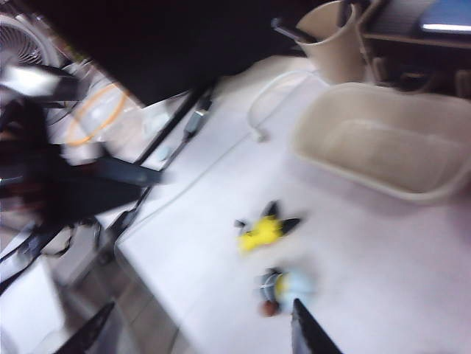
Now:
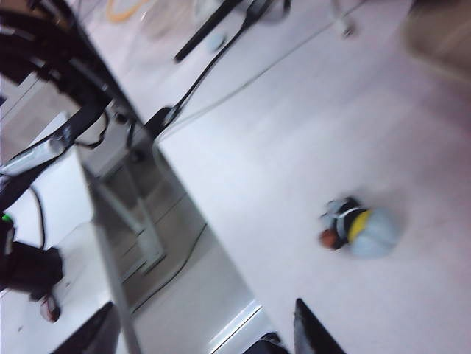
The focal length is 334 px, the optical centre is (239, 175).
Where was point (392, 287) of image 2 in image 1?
hidden
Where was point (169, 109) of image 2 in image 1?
[127, 212]
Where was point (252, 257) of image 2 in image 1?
[206, 335]
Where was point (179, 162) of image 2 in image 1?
[140, 259]
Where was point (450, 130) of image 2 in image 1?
[338, 205]
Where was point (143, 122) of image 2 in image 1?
[106, 227]
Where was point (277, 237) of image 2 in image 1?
[225, 312]
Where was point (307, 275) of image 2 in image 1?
[252, 341]
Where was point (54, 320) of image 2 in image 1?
out of view
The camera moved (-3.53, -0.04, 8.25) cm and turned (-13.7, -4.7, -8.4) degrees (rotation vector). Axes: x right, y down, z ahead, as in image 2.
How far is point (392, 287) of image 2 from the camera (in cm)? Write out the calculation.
Same point in image 1: hidden, so can't triangulate
Depth by eye ≈ 25.2 cm
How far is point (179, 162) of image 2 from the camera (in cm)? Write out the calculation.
Same point in image 1: (140, 259)
Lens distortion: small
Corrected for the turn = (140, 259) rotated by (13.7, 4.7, 8.4) degrees = (166, 164)
Shift in x = 166 - 179 = -13 px
Pixels from centre = 166 - 239 = -73 px
Depth = (focal length × move right - pixels from centre × move ahead) / shift = (334 × (-3.53) - (-73) × 8.25) / (-13) = (-1179.02 - (-602.25)) / (-13) = -576.77 / (-13) = 44.4 cm
